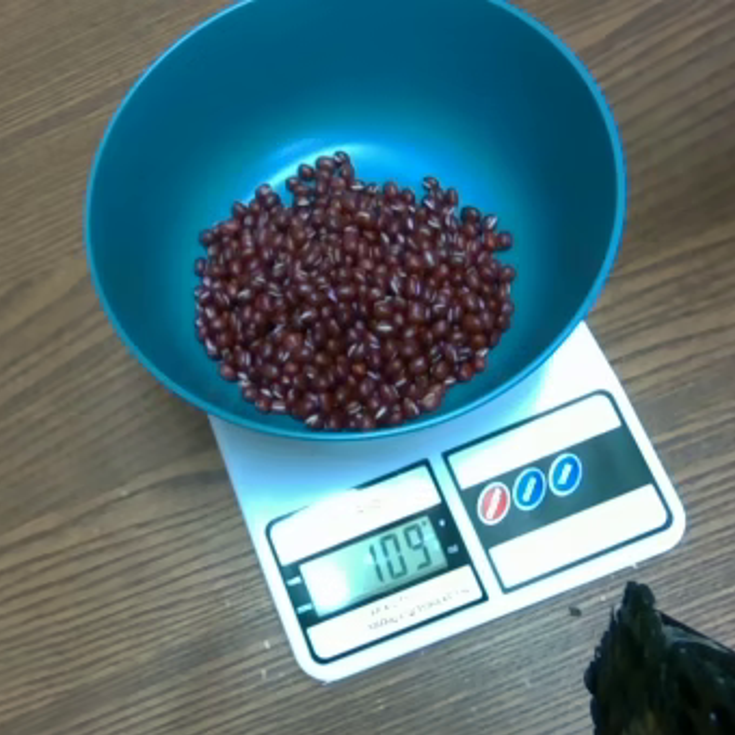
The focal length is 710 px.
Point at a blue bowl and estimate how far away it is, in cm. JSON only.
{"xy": [437, 87], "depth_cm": 26.8}
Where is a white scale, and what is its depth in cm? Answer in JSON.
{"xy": [429, 528], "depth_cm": 26.4}
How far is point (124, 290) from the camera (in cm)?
23.6
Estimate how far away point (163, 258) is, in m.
0.269
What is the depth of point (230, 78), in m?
0.265
